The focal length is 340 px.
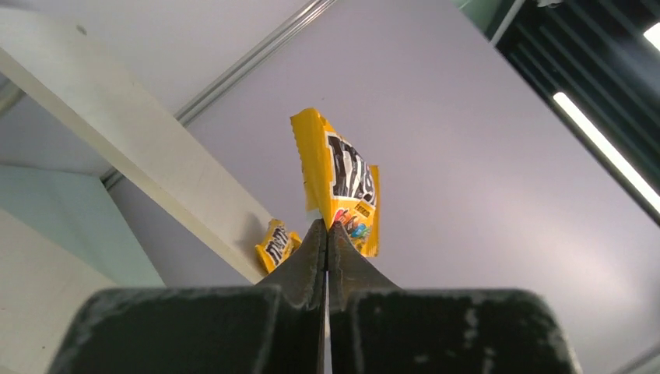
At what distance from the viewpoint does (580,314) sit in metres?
0.688

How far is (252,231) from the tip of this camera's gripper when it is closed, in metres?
0.331

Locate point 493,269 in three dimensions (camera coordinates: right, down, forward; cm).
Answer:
(35.1, 17.4, 71.9)

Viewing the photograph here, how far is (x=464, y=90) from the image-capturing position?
2.484 feet

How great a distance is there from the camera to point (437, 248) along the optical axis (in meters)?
0.739

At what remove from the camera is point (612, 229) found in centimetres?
69.1

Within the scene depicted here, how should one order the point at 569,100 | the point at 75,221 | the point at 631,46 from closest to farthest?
the point at 75,221
the point at 631,46
the point at 569,100

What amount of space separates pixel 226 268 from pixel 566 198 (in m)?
0.787

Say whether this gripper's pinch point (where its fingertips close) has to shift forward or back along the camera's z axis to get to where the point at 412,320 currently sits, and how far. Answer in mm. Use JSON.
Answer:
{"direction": "back", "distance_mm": 118}

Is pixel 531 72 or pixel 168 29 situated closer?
pixel 168 29

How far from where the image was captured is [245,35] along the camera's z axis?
75.7 cm

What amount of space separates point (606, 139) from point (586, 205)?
1899 millimetres

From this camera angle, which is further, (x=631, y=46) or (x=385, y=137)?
(x=631, y=46)

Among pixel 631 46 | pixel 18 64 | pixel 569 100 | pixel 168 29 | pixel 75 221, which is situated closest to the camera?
pixel 18 64

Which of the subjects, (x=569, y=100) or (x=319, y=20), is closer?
(x=319, y=20)

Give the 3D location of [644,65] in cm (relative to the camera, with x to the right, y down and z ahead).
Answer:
(160.5, -63.1, 170.3)

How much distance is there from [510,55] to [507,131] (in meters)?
1.984

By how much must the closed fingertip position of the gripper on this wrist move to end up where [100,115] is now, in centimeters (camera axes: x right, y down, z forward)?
(-22.0, -8.8, 16.9)

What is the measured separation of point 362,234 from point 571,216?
73.6 cm

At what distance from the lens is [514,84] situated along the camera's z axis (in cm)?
74.1

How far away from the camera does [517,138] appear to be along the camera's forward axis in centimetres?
73.1

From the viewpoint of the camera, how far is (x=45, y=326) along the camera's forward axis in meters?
0.434

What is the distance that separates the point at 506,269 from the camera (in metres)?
0.715

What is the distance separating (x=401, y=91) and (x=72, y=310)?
73.4 centimetres

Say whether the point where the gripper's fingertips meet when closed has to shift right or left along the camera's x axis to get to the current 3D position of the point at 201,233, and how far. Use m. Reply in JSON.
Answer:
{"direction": "left", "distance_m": 0.136}

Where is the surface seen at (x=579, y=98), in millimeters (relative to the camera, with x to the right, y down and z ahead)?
(1583, -573, 2115)

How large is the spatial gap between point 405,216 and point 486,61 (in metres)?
0.399
